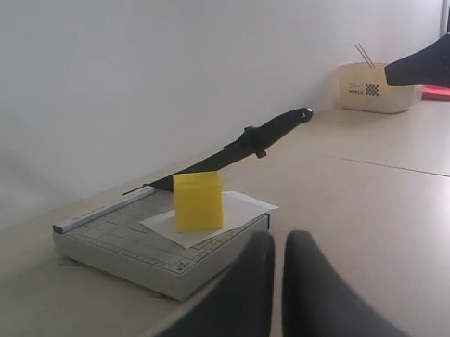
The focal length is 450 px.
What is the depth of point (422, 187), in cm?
80.4
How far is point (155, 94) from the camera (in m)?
0.882
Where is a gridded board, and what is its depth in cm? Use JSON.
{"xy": [116, 233], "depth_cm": 58.4}
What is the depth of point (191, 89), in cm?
96.4
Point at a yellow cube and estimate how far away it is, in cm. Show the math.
Pixel: (197, 191)
Edges: (196, 172), (200, 229)
Apparent size = sqrt((200 - 196)^2 + (229 - 172)^2) = 57 px
True size ≈ 7.7 cm
Distance = focal length * true size / apparent size = 450 * 7.7 / 57 = 60.8 cm
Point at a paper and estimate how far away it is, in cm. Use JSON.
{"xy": [242, 208], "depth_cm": 64.3}
